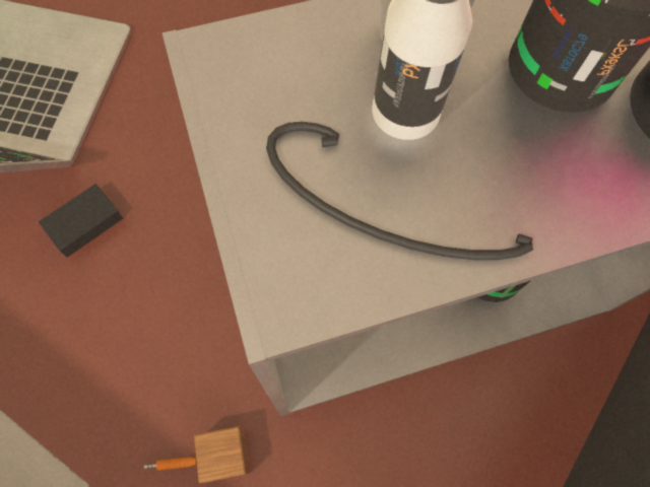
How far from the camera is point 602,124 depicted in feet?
1.26

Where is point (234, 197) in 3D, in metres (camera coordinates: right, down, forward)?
(-0.057, -0.029, 0.360)

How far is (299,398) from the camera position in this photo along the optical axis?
0.62 m

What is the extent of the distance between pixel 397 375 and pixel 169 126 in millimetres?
439

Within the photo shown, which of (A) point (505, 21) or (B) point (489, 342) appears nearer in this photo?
(A) point (505, 21)

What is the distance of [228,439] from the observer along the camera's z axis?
0.57 metres

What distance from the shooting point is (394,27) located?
301mm

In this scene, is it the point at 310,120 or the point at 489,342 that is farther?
the point at 489,342

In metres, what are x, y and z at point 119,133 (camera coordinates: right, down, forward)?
(-0.273, -0.146, 0.757)

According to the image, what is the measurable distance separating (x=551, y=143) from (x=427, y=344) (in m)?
0.33

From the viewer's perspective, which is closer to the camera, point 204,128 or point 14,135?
point 204,128

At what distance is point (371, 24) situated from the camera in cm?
41.3

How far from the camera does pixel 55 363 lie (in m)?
0.64

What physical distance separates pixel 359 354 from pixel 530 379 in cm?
19.7

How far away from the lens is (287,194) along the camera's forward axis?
0.36 metres

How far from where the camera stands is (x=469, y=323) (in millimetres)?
660

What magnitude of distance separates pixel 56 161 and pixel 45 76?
0.16 meters
